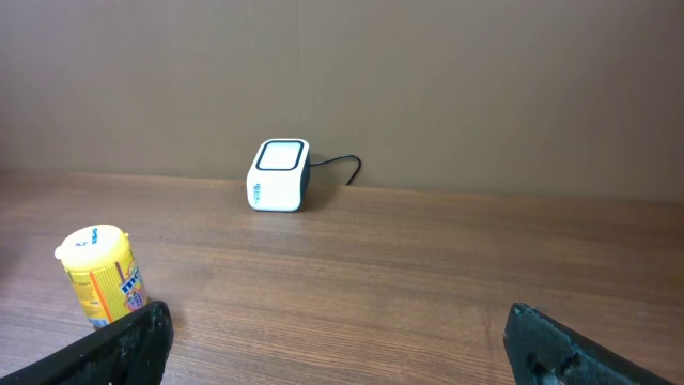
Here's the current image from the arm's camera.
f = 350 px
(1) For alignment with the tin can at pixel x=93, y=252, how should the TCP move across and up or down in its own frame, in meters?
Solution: It's 0.227 m to the left and 0.111 m down.
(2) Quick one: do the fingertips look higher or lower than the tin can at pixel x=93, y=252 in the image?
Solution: The fingertips are lower in the image.
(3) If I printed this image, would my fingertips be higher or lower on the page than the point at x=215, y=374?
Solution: In the image, the fingertips appear higher than the point at x=215, y=374.
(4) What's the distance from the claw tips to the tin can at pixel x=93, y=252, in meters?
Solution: Close to 0.316 m.
